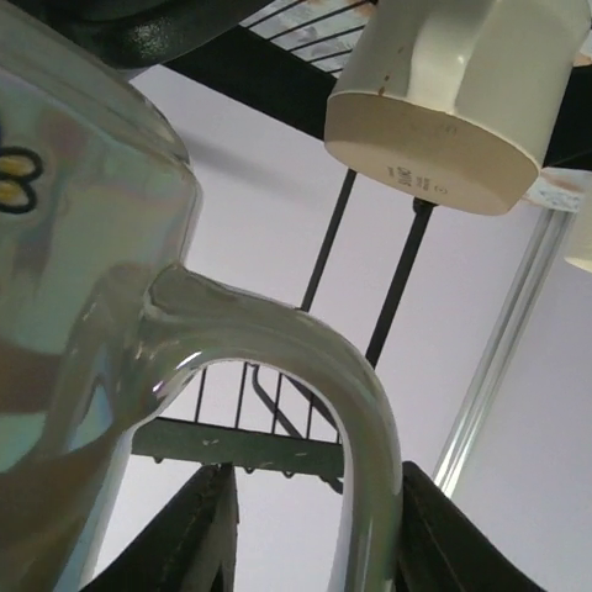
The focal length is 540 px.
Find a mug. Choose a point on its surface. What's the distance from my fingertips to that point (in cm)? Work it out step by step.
Where the fingertips would meet: pixel (307, 487), depth ≈ 9.5 cm
Mug: pixel (445, 98), depth ≈ 17.8 cm
Ahead = object depth − fingertip depth = 17.8 − 9.5 = 8.3 cm
Right of the fingertips ≈ 4.8 cm
Down from the fingertips ≈ -10.0 cm
Straight-line distance = √(ahead² + right² + down²) = √(8.3² + 4.8² + (-10.0)²) = 13.9 cm
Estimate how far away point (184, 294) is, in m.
0.074
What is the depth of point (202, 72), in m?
0.386
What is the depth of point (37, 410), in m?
0.069
